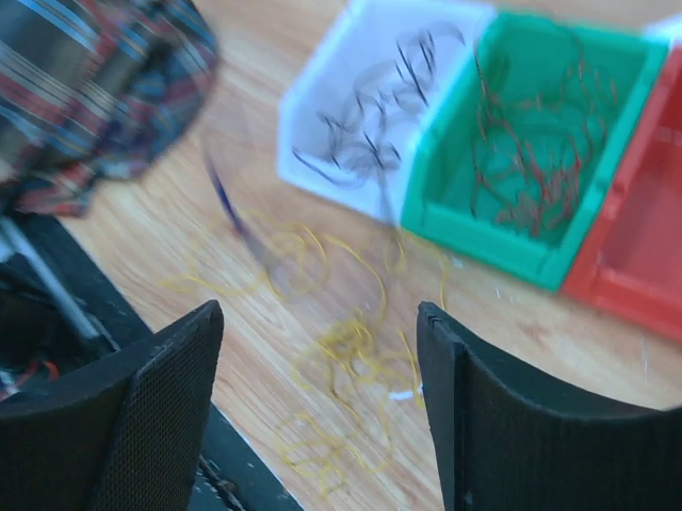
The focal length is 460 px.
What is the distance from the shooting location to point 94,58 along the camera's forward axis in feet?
1.41

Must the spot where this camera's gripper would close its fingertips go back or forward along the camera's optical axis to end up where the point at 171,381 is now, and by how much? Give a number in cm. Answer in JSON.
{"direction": "back", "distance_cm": 4.8}

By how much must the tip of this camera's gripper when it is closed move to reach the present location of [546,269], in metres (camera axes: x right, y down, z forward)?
(0.143, -0.009, 0.156)

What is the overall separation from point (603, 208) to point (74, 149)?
46.8cm

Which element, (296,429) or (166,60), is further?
(166,60)

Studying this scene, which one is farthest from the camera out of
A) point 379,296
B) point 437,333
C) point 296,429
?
point 379,296

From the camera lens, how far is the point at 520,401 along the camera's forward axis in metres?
0.07

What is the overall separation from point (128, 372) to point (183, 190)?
0.40 m

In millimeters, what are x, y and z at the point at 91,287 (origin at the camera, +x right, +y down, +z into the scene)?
(-244, 32, 445)

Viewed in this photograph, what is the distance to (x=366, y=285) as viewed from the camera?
374 mm

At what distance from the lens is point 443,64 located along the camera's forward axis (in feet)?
1.27

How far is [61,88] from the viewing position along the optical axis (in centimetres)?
43.0

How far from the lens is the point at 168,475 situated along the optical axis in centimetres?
10.0

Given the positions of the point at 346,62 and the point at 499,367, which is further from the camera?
the point at 346,62

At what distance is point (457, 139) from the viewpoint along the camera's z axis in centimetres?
35.4

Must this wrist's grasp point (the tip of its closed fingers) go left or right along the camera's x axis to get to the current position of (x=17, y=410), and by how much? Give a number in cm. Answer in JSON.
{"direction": "left", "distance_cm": 3.6}

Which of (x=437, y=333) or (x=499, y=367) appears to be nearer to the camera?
(x=499, y=367)

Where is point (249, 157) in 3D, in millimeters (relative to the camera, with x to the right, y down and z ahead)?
(-91, -98, 455)

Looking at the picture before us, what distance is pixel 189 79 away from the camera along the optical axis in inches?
18.89

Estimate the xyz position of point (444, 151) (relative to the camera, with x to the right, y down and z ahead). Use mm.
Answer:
(77, -77, 339)

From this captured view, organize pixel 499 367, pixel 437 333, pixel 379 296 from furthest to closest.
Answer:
pixel 379 296 > pixel 437 333 > pixel 499 367

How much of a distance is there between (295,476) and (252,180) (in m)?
0.26

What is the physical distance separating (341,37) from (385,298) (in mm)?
218

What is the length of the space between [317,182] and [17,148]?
31.7cm

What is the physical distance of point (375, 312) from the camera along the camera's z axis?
36.3 cm

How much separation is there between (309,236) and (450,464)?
311 mm

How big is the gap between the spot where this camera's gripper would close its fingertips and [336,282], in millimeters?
232
